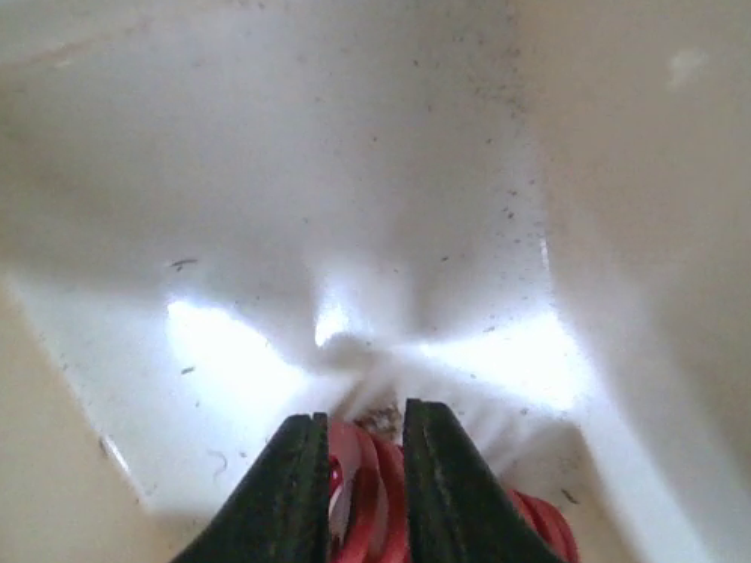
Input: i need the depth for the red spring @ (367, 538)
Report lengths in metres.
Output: It's about 0.097 m away.
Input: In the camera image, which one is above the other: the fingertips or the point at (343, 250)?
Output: In the camera image, the point at (343, 250) is above the fingertips.
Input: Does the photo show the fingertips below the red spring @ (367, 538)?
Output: No.
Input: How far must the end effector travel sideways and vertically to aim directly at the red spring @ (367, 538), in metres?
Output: 0.002 m to the right and 0.017 m down to line up with the red spring @ (367, 538).
